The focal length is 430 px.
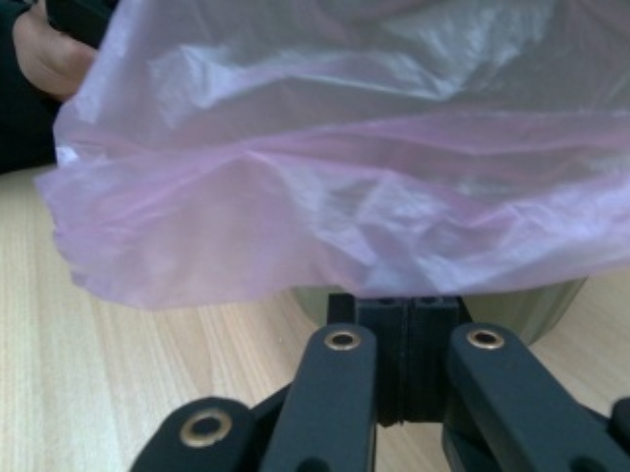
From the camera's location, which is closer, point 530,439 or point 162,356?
point 530,439

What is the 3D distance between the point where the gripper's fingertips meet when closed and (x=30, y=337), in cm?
20.8

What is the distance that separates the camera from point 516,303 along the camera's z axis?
15.4cm

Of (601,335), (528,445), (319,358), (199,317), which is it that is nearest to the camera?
(528,445)

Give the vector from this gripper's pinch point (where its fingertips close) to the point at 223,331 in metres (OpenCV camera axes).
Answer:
(-0.064, 0.041, 0.107)

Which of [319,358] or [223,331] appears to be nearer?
[319,358]

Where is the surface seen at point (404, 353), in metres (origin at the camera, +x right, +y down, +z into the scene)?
(0.018, 0.023, 0.082)

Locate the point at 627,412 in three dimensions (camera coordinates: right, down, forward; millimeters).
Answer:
(42, 24, 53)

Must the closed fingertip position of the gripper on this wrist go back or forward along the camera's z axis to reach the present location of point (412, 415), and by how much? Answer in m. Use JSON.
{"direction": "back", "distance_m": 0.029}

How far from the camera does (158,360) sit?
0.690 feet

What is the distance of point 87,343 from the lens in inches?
8.78

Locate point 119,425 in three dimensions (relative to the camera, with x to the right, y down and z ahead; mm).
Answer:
(-83, 81, 189)

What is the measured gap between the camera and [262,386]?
193mm

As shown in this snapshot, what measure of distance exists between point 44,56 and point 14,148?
0.123m

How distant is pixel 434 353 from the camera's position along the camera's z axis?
0.081 meters

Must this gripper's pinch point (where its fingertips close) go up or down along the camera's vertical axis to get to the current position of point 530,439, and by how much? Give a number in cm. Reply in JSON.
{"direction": "down", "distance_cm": 1.8}

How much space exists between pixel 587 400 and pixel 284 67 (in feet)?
0.570

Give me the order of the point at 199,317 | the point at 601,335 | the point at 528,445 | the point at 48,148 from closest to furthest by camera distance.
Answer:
the point at 528,445, the point at 601,335, the point at 199,317, the point at 48,148

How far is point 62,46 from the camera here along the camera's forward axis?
0.773ft

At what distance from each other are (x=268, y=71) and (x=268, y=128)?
1.6cm

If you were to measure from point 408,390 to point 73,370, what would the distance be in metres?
0.189

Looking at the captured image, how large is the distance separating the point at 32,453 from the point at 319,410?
0.185 metres

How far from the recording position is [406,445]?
0.165 meters

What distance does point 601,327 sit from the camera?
7.47 inches

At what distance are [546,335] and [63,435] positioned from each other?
0.712 ft

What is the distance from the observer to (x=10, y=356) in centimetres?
22.4

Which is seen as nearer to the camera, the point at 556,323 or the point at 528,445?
the point at 528,445
